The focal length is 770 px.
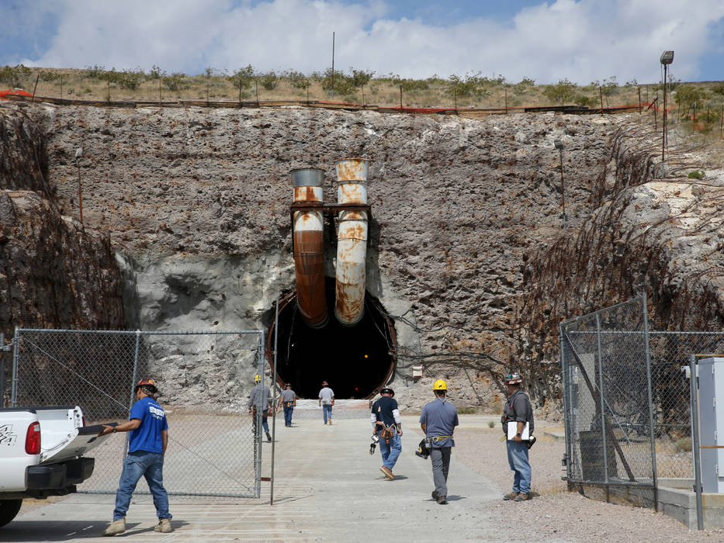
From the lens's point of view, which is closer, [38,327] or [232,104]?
[38,327]

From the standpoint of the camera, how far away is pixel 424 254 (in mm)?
26466

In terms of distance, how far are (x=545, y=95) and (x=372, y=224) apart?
13077 mm

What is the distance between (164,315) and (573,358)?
59.7 feet

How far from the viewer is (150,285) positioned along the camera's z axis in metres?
26.0

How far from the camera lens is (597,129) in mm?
27494

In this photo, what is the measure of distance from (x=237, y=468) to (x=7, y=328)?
8089 millimetres

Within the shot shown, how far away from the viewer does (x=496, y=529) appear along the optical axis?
26.7 ft

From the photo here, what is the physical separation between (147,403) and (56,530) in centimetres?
164

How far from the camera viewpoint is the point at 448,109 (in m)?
29.2

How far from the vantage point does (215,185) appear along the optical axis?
2695cm

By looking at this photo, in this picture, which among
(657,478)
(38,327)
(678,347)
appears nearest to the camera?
(657,478)

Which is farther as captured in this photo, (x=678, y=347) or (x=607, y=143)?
(x=607, y=143)

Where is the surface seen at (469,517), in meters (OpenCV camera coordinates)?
(1.23, 2.83, 8.82)

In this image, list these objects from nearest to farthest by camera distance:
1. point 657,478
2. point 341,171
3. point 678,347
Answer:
point 657,478 < point 678,347 < point 341,171

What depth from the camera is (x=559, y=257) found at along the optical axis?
74.3 ft

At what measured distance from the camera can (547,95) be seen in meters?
34.5

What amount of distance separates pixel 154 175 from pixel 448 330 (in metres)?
11.5

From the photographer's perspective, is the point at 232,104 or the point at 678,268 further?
the point at 232,104

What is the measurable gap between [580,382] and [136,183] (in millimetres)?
19918

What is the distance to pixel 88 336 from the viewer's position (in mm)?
20995

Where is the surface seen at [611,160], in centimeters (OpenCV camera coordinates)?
(862, -384, 2637)

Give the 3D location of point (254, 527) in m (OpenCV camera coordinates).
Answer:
(-1.15, 2.75, 8.27)
